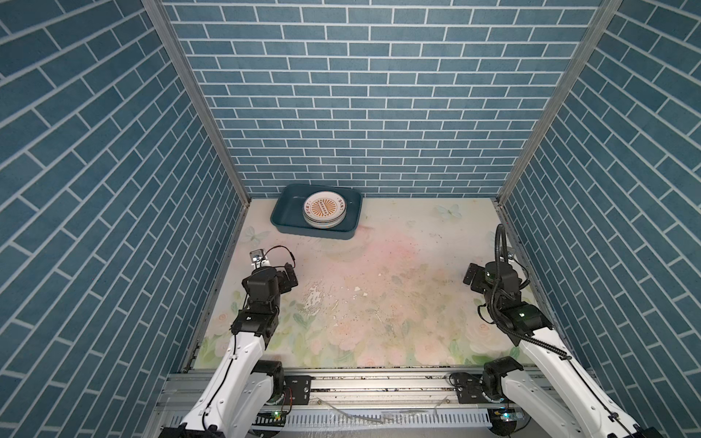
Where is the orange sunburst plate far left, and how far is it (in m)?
(323, 209), 1.130 m
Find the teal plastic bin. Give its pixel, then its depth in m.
(288, 220), 1.163 m
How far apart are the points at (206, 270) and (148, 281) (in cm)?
27.7
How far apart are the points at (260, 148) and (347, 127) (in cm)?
36.6
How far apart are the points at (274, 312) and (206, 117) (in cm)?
75.6
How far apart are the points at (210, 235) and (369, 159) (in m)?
0.683
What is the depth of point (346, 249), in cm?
107.2
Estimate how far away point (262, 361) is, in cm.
68.0
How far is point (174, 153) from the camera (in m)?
0.812
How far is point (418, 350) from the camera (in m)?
0.826
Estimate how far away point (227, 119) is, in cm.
98.8
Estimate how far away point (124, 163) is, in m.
0.637
